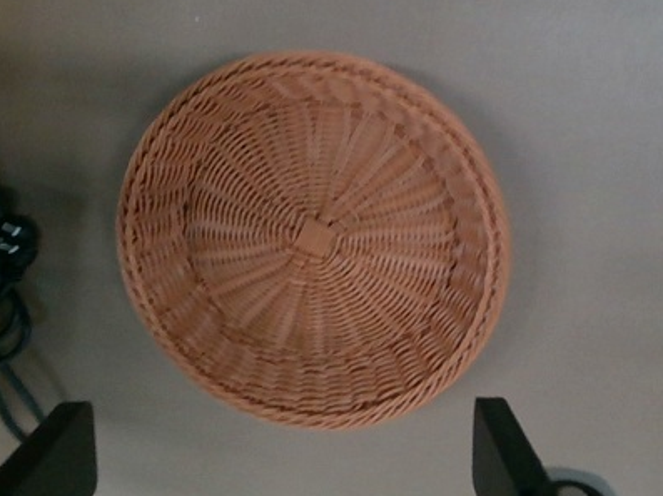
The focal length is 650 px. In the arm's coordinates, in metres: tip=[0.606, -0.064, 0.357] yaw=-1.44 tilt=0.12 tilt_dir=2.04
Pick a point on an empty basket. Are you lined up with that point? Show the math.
Empty basket: at (313, 237)
Spot straight below the gripper: (406, 164)
Gap right in the picture: about -0.074 m
Gap up in the picture: about -0.060 m
Picture right, in the arm's axes = (cos(yaw), sin(yaw)) = (cos(-1.44), sin(-1.44)) = (0.130, -0.991)
Picture up, in the arm's axes = (-sin(yaw), cos(yaw)) = (0.991, 0.130)
Move = gap right * picture right + gap up * picture up = -0.074 * (0.130, -0.991) + (-0.060) * (0.991, 0.130) = (-0.069, 0.066) m
Goal = tip + move = (0.606, -0.064) + (-0.069, 0.066) = (0.537, 0.002) m
Length of the move = sqrt((-0.069)^2 + 0.066^2) = 0.095 m
Lined up (within 0.02 m)? 0.095 >= 0.02, so no
